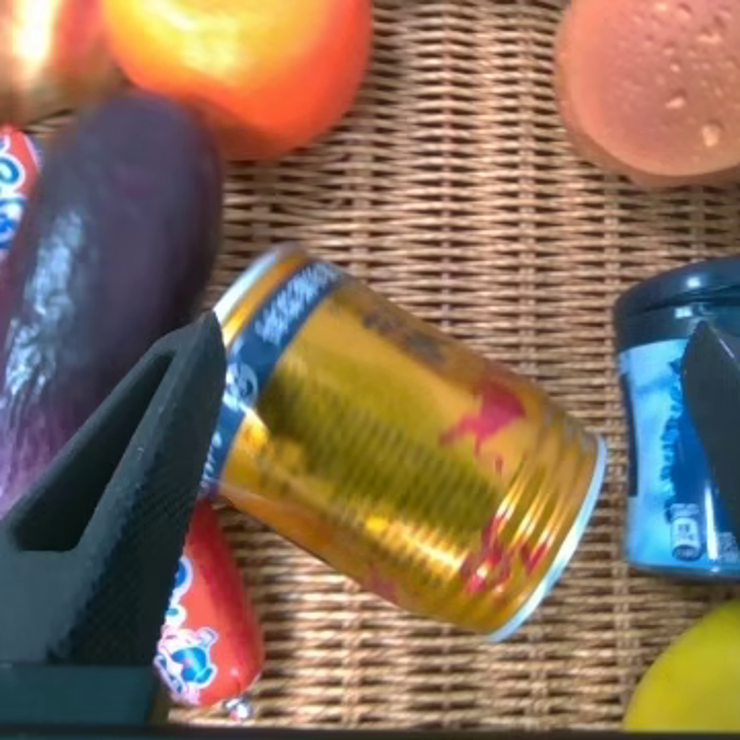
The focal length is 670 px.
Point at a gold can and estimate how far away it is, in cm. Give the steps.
Location: (410, 461)
Endpoints: (318, 558), (449, 337)
Size in the image = √((449 − 318)² + (558 − 337)²) = 257 px
Physical size ≈ 5.9 cm
Distance from the camera = focal length × physical size ÷ size in the image = 670 × 5.9 ÷ 257 = 15.4 cm
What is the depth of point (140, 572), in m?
0.087
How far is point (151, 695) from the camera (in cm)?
6.2
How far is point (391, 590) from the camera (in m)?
0.152
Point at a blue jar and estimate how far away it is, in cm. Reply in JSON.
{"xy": [720, 290], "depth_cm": 17.5}
